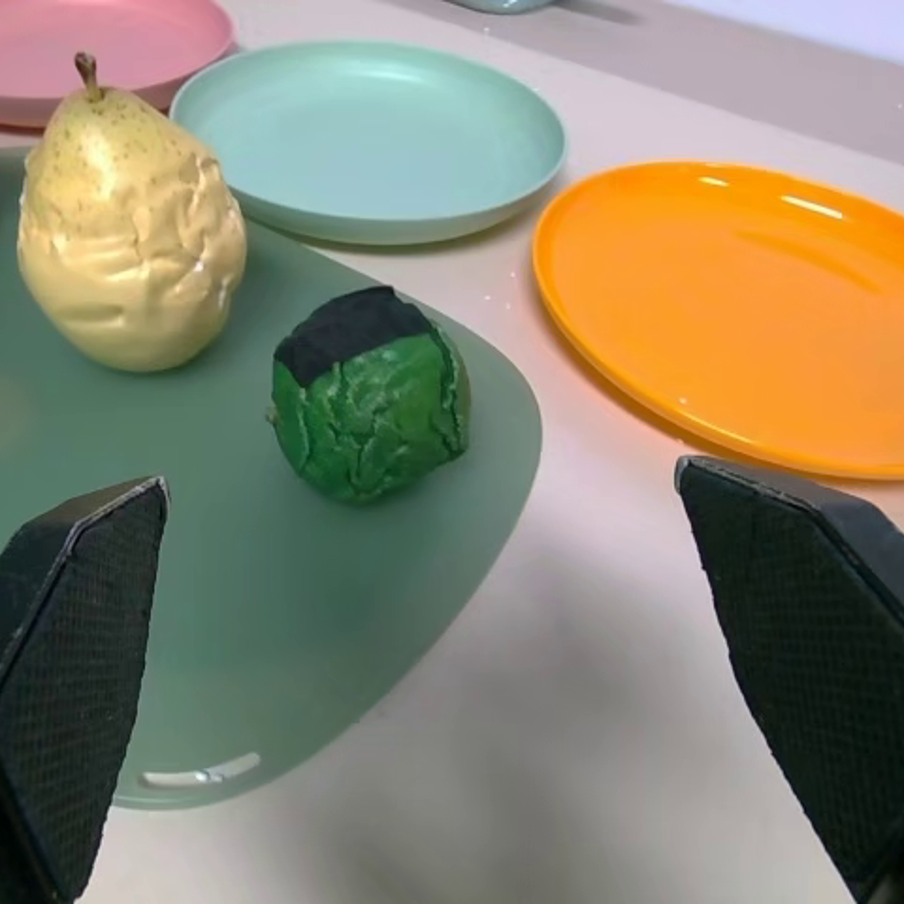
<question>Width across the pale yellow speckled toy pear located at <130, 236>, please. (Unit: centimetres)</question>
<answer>About 7.1 centimetres.</answer>
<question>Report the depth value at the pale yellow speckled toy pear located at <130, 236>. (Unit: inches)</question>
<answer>About 8.1 inches.</answer>
